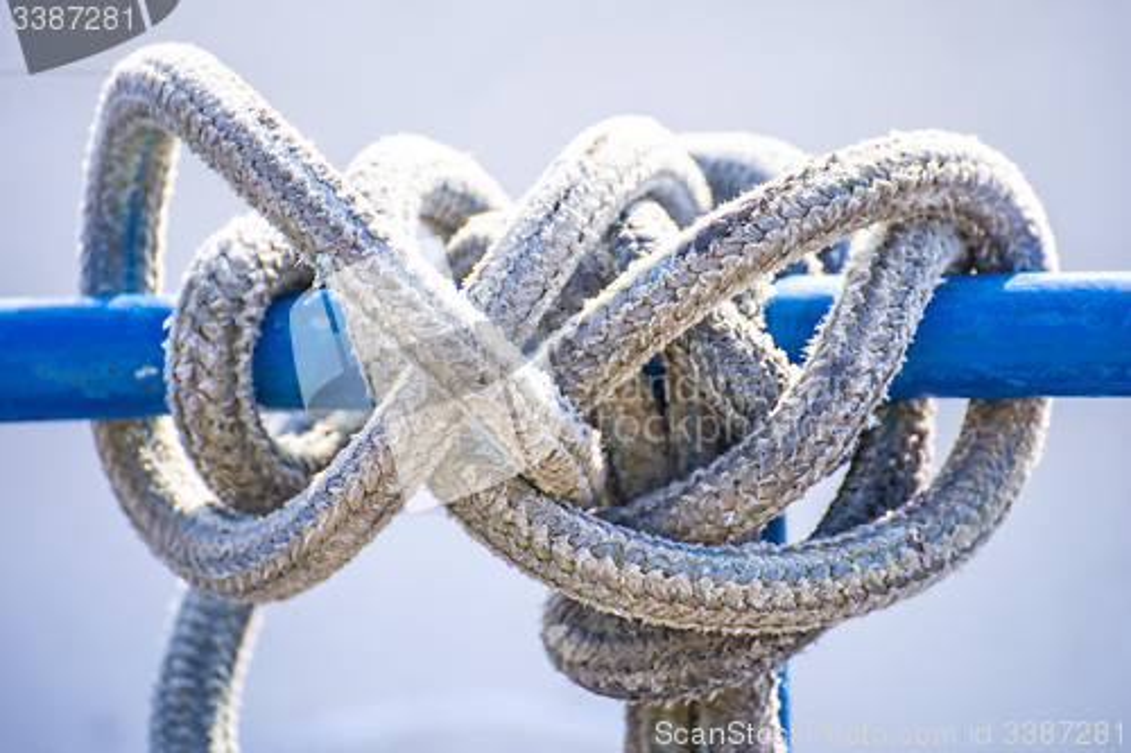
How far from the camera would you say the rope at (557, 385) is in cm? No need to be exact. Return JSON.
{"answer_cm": 41}

